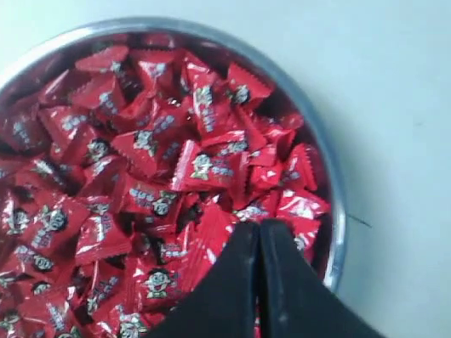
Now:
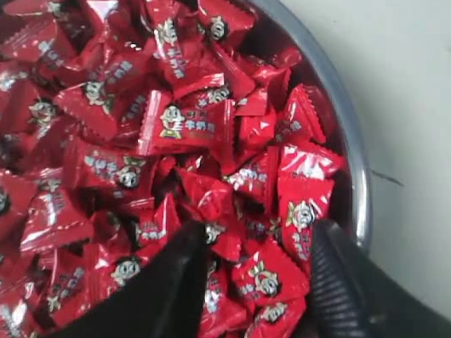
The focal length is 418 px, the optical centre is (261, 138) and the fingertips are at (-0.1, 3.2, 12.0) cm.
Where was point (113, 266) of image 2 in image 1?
[147, 275]
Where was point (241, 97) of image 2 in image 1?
[254, 150]
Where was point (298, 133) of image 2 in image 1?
[295, 182]
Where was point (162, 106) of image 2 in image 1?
[194, 153]
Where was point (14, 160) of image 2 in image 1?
[71, 187]
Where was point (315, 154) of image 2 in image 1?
[307, 199]
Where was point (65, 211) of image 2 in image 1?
[111, 231]
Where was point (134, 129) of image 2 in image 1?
[166, 168]
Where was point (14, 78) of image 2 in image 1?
[76, 120]
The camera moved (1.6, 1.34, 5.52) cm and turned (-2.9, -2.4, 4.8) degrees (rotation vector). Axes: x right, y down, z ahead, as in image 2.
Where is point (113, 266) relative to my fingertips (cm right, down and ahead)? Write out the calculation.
Match in image 1: (147, 275)
Lens distortion: small
Without the rotation = (147, 275) rotated by (2.9, 2.4, -4.8) degrees = (178, 259)
Parallax in x = 178 − 113 = 65 px
Pixels from centre = 178 − 261 = -83 px
Depth = (focal length × move right − pixels from centre × move ahead) ÷ parallax = (418 × 1.6 − (-83) × 5.52) ÷ 65 = (668.8 − (-458.16)) ÷ 65 = 1126.96 ÷ 65 = 17.3 cm
Right of the camera = (x − centre x) × depth ÷ focal length = (113 − 261) × 17.3 ÷ 418 = -6.1 cm
Down from the camera = (y − centre y) × depth ÷ focal length = (266 − 138) × 17.3 ÷ 418 = 5.3 cm
From the fingertips = (right, down, depth) − fingertips = (-6.1, 5.3, 17.3) − (-0.1, 3.2, 12.0) = (-6.0, 2.1, 5.3) cm
Between the fingers? no
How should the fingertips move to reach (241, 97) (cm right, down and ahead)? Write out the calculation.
Match in image 1: (254, 150)
Lens distortion: small
Without the rotation = (254, 150) rotated by (2.9, 2.4, -4.8) degrees = (272, 129)
Parallax in y = 129 − 97 = 32 px
Pixels from centre = 129 − 138 = -9 px
Depth = (focal length × move down − pixels from centre × move ahead) ÷ parallax = (418 × 1.34 − (-9) × 5.52) ÷ 32 = (560.12 − (-49.68)) ÷ 32 = 609.8 ÷ 32 = 19.1 cm
Right of the camera = (x − centre x) × depth ÷ focal length = (241 − 261) × 19.1 ÷ 418 = -0.9 cm
Down from the camera = (y − centre y) × depth ÷ focal length = (97 − 138) × 19.1 ÷ 418 = -1.9 cm
From the fingertips = (right, down, depth) − fingertips = (-0.9, -1.9, 19.1) − (-0.1, 3.2, 12.0) = (-0.8, -5.1, 7.1) cm
Between the fingers? no
